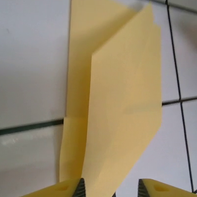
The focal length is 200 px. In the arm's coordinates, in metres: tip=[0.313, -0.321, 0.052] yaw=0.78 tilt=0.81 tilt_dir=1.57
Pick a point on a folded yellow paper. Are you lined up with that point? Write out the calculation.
Folded yellow paper: at (119, 110)
Where the gripper would land if lowered vertically: (71, 171)
Error right in the picture: about 0.040 m
Error up in the picture: about 0.043 m
Picture right, in the arm's axes = (cos(yaw), sin(yaw)) = (cos(0.78), sin(0.78)) = (0.711, 0.703)
Picture up, in the arm's axes = (-sin(yaw), cos(yaw)) = (-0.703, 0.711)
Move = error right * picture right + error up * picture up = 0.040 * (0.711, 0.703) + 0.043 * (-0.703, 0.711) = (-0.002, 0.059) m
Target = tip + move = (0.313, -0.321) + (-0.002, 0.059) = (0.311, -0.262) m
Distance to move = sqrt((-0.002)^2 + 0.059^2) = 0.059 m
Lined up (within 0.02 m)? 0.059 >= 0.02, so no
